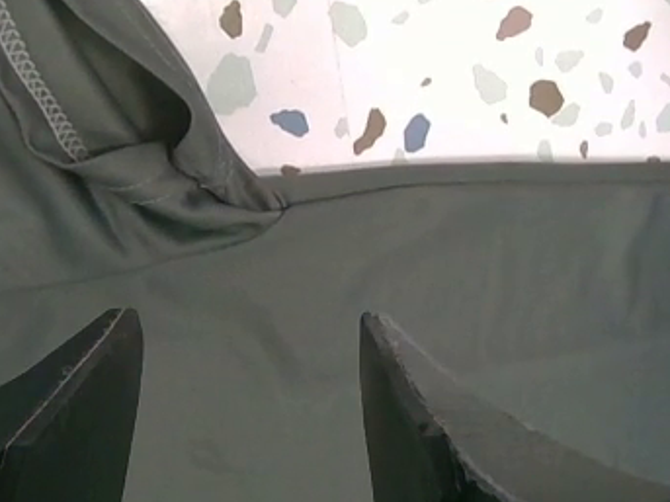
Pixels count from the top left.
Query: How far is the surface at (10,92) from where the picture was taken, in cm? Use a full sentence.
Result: The surface at (10,92) appears at a camera distance of 22cm.
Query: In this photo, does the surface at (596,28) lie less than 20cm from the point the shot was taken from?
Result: no
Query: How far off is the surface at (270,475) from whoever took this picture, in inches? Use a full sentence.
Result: From the lens, the surface at (270,475) is about 12in away.
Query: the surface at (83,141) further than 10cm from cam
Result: yes
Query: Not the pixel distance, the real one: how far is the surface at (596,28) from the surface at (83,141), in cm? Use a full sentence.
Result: The direct distance between the surface at (596,28) and the surface at (83,141) works out to 23cm.
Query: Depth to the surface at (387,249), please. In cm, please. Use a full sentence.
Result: Along the camera's viewing axis, the surface at (387,249) is 31cm out.
